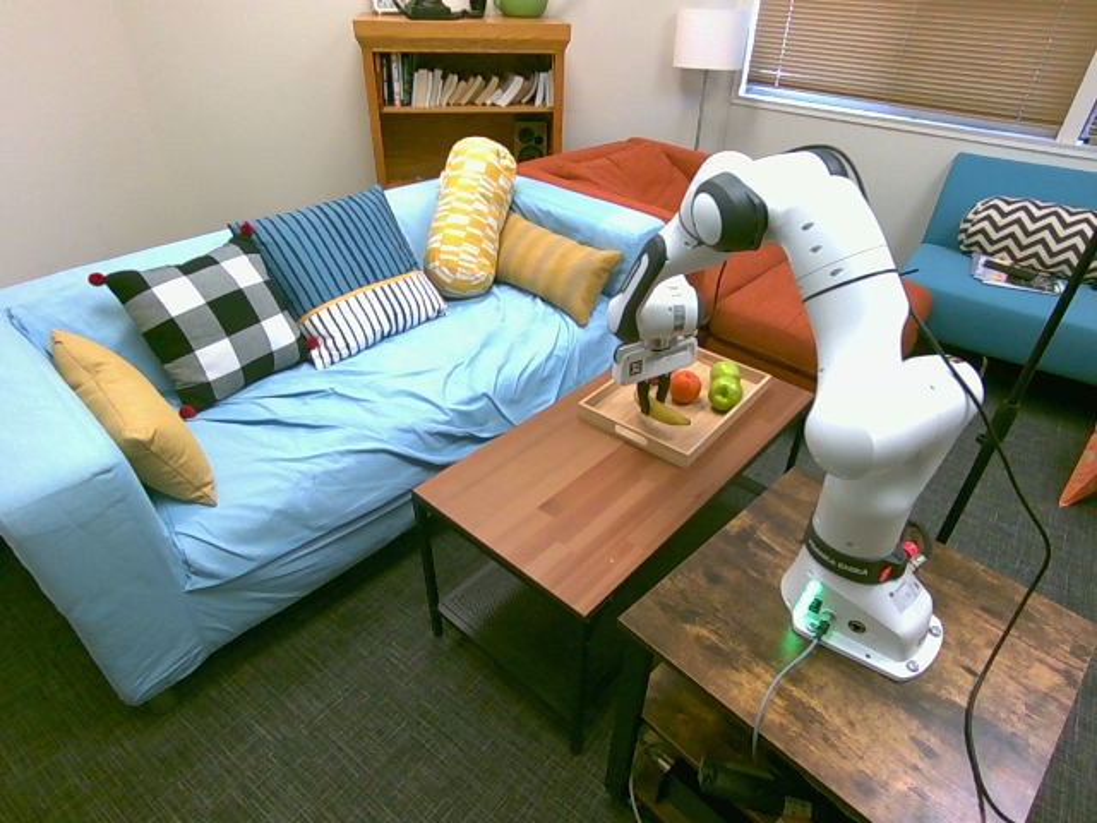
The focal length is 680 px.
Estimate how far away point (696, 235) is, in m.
1.050
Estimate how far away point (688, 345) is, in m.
1.443
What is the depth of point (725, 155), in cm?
97.5
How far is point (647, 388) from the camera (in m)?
1.447
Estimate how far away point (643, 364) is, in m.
1.404
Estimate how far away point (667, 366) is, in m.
1.439
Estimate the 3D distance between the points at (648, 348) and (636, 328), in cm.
17.0
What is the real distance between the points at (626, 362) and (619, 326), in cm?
14.6
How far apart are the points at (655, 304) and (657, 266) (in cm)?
13.5
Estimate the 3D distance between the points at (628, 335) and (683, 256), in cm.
20.4
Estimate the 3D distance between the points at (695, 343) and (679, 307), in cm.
21.5
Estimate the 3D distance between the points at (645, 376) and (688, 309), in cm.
21.3
